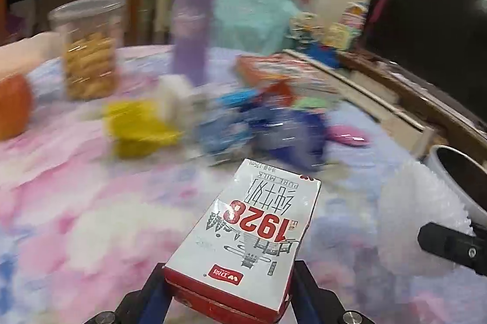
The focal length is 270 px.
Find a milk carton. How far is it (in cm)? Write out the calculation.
Location: (254, 236)
Opposite edges: (197, 223), (295, 261)
Size in the image = √((295 - 197)² + (261 - 223)²) = 105 px
True size ≈ 4.4 cm
Depth = focal length · true size / size in the image = 270 · 4.4 / 105 = 11.3 cm
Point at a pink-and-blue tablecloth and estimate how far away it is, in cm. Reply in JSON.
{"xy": [36, 218], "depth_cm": 17.8}
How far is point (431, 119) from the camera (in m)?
1.066
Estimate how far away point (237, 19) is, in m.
1.588
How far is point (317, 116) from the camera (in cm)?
23.9
